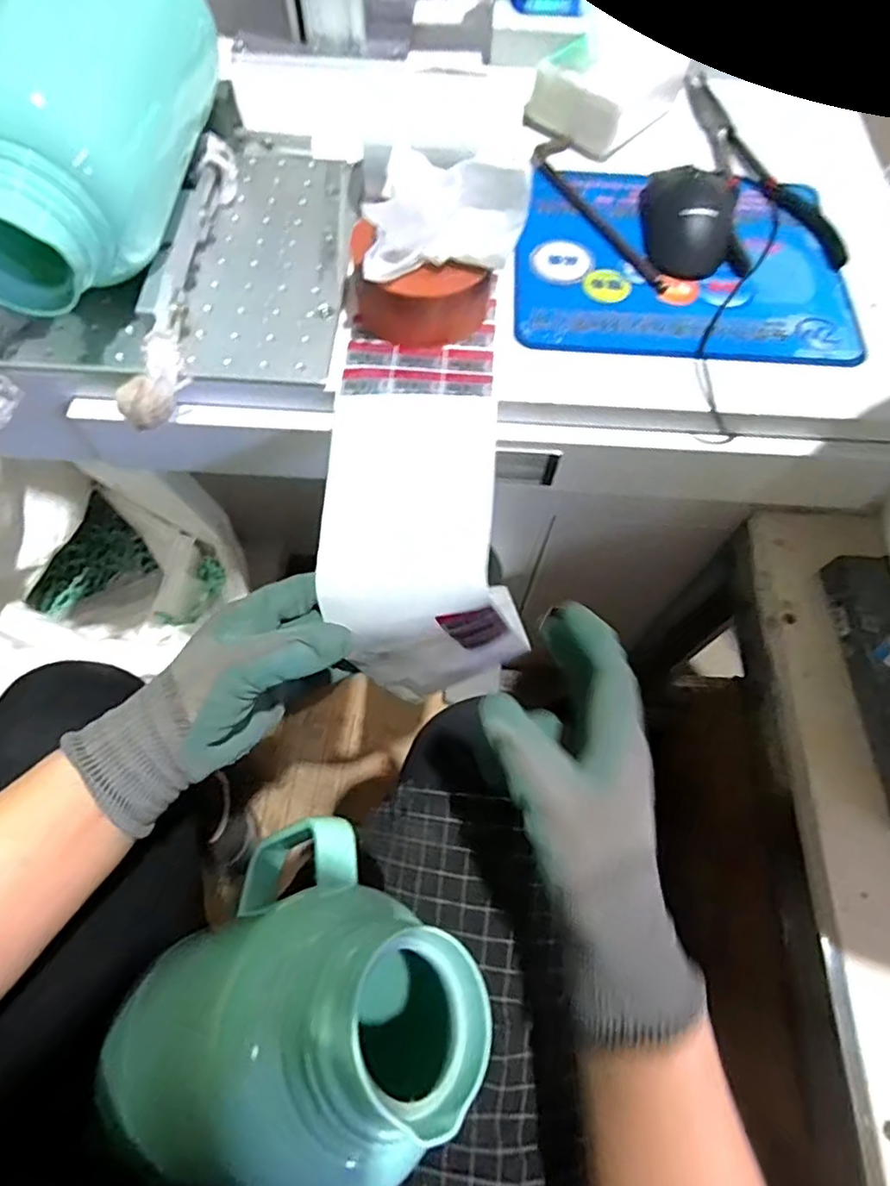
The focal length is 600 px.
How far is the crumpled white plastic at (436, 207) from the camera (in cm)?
39.1
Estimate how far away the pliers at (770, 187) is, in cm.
52.9
